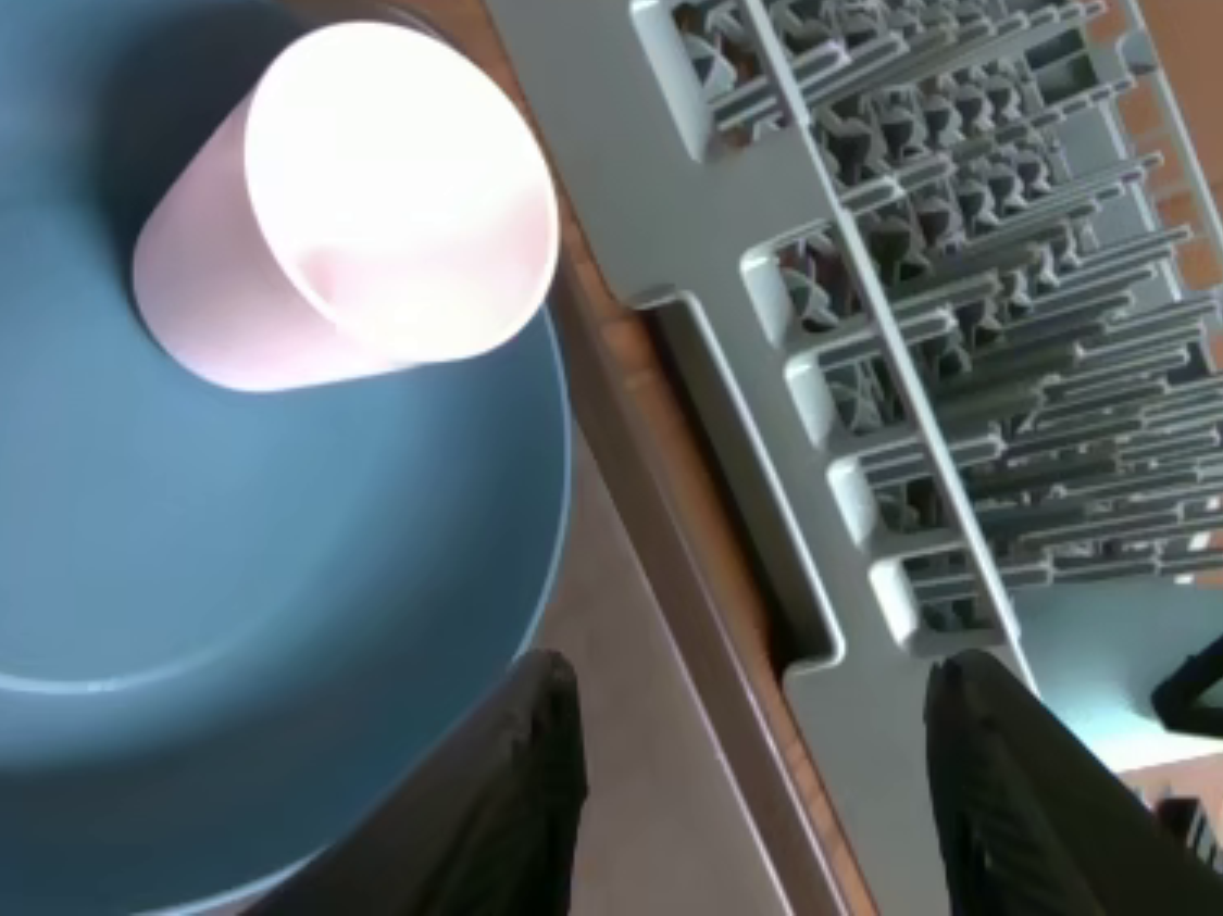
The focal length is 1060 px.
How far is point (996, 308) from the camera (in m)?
0.60
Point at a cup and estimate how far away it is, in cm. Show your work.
Pixel: (415, 220)
Edges: (236, 388), (491, 82)
Apparent size = √((491 − 236)² + (388 − 82)²) = 398 px
Actual size ≈ 9.7 cm
Distance = focal length × actual size / apparent size = 1060 × 9.7 / 398 = 25.8 cm
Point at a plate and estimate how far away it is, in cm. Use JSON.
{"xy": [125, 601], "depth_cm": 24.3}
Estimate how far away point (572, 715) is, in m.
0.09
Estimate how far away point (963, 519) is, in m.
0.36
